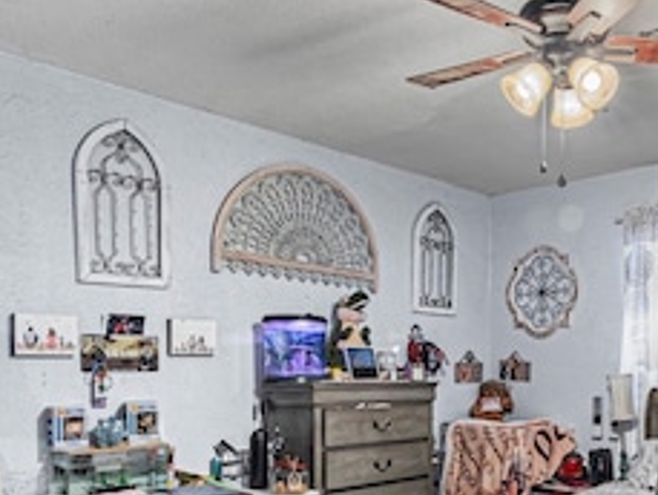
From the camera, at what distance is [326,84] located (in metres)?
3.57

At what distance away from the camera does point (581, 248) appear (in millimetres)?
4703

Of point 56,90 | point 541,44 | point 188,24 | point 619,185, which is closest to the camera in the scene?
point 541,44

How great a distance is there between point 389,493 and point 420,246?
154 cm

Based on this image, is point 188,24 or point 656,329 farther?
point 656,329

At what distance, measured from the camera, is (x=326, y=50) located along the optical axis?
321cm

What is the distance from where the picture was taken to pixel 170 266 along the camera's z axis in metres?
3.92

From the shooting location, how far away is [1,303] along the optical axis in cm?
349

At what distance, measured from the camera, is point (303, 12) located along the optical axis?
2917 millimetres

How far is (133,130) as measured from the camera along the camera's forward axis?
152 inches

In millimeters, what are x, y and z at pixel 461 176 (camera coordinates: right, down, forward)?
(836, -424, 4936)

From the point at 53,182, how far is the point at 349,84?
1.25 meters

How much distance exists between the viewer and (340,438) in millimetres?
3929

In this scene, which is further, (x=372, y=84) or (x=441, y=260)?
(x=441, y=260)

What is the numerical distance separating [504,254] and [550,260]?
401 mm

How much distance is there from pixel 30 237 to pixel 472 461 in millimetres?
2458

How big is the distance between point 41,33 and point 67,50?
16cm

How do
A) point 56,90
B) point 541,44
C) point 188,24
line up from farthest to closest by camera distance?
point 56,90 → point 188,24 → point 541,44

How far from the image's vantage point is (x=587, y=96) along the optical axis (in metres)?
2.21

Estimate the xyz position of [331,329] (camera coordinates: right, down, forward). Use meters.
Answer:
(0.05, 0.45, 4.42)

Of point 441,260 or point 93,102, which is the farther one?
point 441,260

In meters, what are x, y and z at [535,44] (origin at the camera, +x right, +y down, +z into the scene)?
(0.60, -0.58, 2.30)

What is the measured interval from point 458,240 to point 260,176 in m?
1.47
